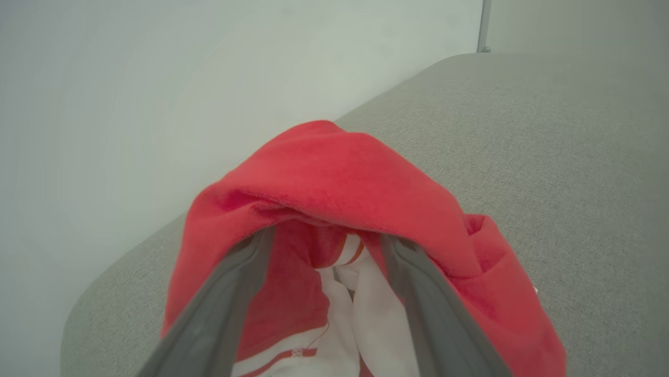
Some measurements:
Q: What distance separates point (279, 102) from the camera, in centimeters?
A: 43.4cm.
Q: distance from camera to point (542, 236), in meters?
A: 0.191m.
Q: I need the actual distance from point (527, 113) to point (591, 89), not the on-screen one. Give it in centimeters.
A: 13.7cm.
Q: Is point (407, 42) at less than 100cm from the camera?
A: Yes.
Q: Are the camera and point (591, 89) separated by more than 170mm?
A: Yes.
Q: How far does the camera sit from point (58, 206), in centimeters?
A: 29.1cm.
